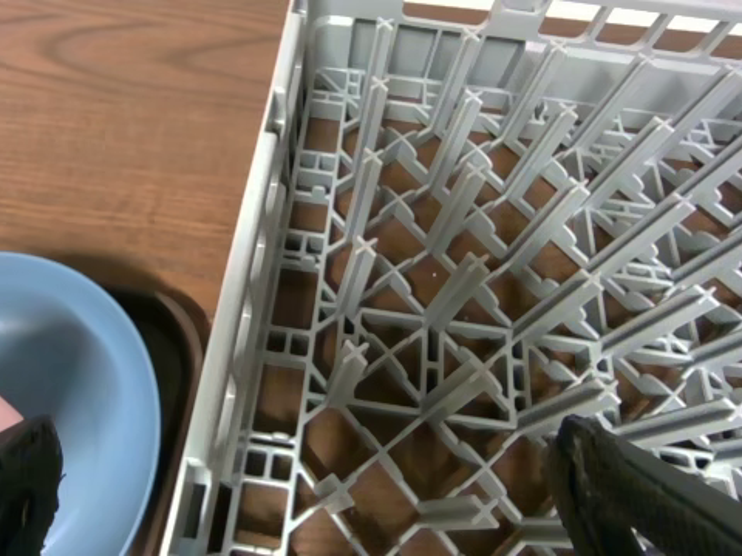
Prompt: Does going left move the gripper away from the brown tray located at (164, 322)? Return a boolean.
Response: False

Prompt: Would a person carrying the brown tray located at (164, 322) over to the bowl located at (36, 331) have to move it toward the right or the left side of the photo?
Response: Left.

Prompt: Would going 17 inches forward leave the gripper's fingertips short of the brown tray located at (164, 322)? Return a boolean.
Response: False

